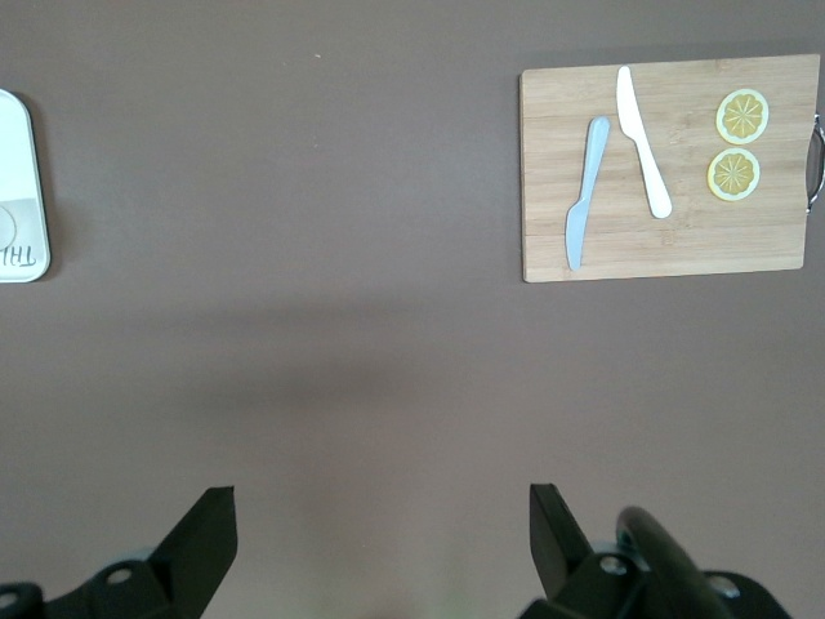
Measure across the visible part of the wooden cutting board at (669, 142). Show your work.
True span ≈ 23.9 cm
Opposite edges: (666, 63), (676, 274)
Span in pixels = sqrt((676 - 666)^2 + (274 - 63)^2) = 211 px
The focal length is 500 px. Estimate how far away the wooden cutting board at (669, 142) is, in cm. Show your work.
Distance = focal length * true span / span in pixels = 500 * 23.9 / 211 = 56.6 cm
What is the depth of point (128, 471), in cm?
64.6
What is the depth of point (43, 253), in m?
0.60
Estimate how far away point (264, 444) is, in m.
0.64
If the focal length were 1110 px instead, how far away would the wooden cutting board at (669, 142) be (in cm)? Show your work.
Distance = focal length * true span / span in pixels = 1110 * 23.9 / 211 = 125.7 cm
